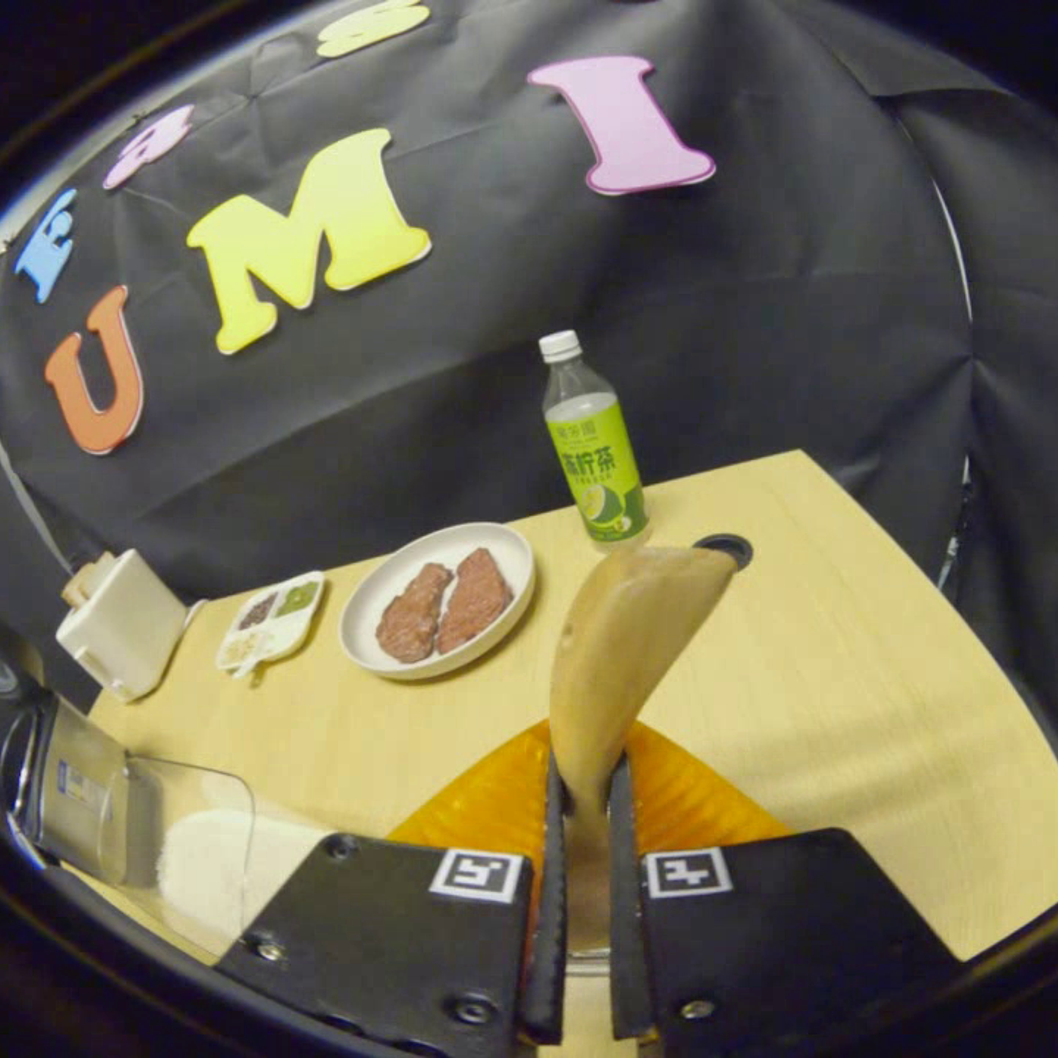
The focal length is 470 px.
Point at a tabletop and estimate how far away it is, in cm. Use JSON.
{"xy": [853, 691], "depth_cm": 23.1}
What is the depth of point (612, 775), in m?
0.105
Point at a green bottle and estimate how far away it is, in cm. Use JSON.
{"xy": [591, 441], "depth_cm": 35.4}
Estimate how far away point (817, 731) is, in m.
0.219
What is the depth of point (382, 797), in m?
0.264
